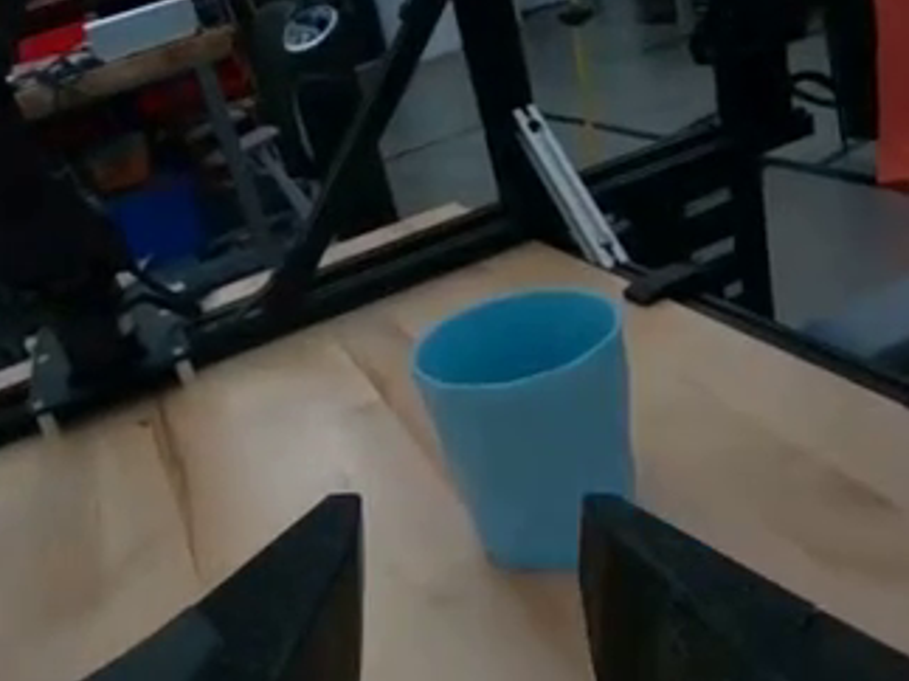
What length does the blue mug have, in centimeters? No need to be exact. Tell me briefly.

I'd put the blue mug at 12 centimetres.

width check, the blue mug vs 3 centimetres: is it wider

yes

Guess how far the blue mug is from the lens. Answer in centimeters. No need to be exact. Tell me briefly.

Estimated at 34 centimetres.

